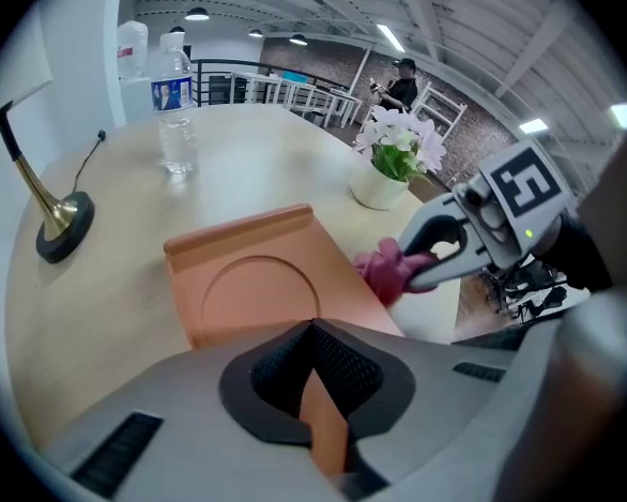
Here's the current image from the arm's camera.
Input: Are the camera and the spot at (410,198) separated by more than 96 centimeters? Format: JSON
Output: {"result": false}
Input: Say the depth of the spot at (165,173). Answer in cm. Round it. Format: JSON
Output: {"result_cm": 21}
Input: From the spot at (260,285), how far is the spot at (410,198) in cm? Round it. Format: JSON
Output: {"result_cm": 51}
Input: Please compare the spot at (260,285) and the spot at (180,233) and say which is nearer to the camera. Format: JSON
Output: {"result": "spot at (260,285)"}
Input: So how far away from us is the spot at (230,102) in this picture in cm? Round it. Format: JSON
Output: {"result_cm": 218}
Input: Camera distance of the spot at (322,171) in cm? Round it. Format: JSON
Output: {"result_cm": 36}
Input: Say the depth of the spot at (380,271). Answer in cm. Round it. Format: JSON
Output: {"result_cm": 16}
